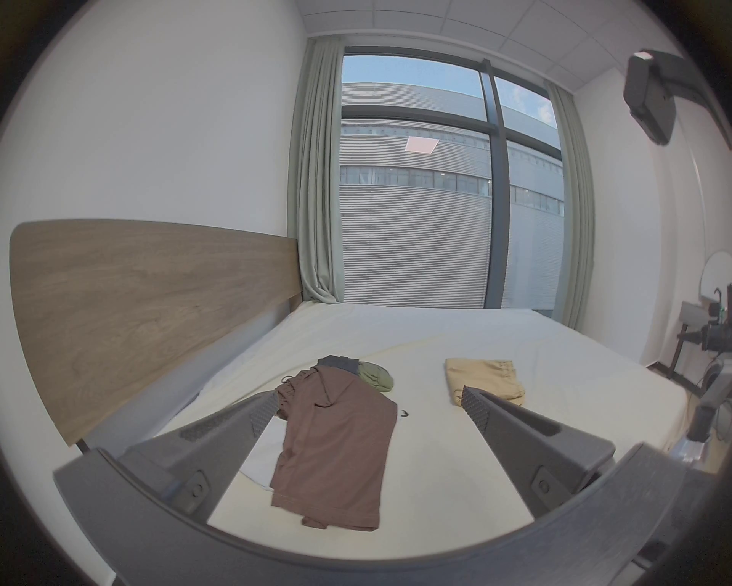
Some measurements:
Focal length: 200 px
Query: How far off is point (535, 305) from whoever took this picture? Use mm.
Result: 1518 millimeters.
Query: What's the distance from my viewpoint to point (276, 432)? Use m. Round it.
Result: 0.34 meters.
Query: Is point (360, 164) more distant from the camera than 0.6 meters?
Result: Yes.
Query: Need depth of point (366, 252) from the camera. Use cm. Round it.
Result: 154 centimeters.
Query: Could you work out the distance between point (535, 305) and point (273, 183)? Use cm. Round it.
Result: 236 centimeters.
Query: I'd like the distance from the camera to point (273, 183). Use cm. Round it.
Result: 106 centimeters.
